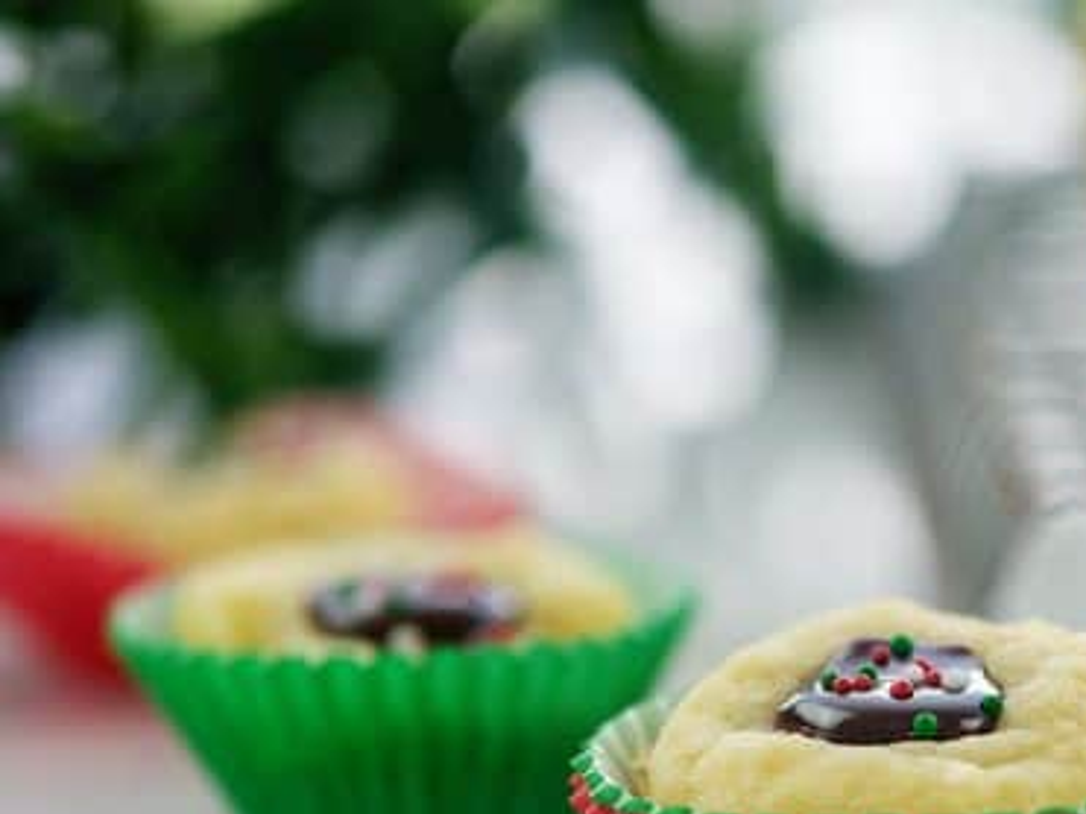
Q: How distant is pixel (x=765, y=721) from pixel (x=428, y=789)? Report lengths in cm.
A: 5.3
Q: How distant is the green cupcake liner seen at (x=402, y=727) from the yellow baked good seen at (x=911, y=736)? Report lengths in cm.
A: 6.6
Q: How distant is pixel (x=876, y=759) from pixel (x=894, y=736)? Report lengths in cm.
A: 0.6
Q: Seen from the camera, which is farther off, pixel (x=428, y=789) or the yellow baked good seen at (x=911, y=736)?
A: pixel (x=428, y=789)
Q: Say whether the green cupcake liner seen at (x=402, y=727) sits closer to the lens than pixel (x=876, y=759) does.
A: No.
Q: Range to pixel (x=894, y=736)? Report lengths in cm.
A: 32.3
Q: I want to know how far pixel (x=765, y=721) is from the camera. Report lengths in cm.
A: 33.0
